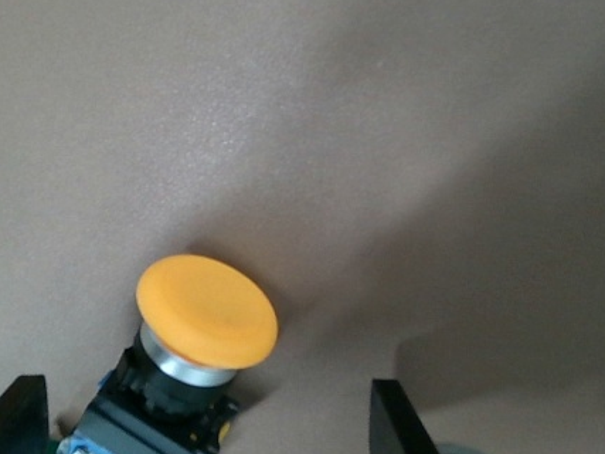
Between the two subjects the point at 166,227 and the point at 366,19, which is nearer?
the point at 366,19

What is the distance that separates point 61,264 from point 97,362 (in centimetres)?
3.5

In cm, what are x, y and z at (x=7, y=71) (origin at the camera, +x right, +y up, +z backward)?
(-9.1, 4.8, -15.8)

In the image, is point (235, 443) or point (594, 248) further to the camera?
point (235, 443)

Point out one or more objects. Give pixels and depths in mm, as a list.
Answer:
- yellow-orange button (197, 342): 133 mm

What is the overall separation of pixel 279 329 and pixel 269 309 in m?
0.02

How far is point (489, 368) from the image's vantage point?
15.7cm

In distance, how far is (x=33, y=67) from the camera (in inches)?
6.14

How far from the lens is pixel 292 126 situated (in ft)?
0.48

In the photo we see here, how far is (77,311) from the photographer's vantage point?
6.98 inches

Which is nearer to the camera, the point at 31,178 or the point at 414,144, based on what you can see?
the point at 414,144

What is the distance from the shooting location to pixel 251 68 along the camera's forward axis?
0.14 metres

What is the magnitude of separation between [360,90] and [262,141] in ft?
0.10

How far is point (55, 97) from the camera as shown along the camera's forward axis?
0.16 metres

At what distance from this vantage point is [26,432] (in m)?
0.13

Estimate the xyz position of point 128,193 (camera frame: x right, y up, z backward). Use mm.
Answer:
(-53, 10, -162)

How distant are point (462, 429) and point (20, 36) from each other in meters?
0.17

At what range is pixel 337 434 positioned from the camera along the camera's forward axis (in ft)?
0.56
